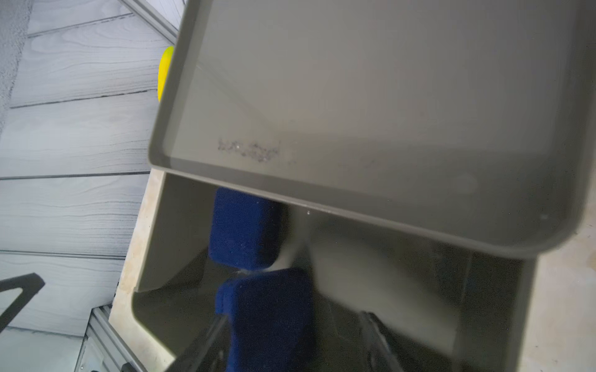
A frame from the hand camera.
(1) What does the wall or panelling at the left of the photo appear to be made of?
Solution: It appears to be made of pale wood or wood-effect planks.
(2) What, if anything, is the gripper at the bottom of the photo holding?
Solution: The gripper does not appear to be holding anything between its fingers.
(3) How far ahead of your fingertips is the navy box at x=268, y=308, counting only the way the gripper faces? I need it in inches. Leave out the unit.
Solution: 0.3
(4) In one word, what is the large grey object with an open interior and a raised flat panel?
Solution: Box
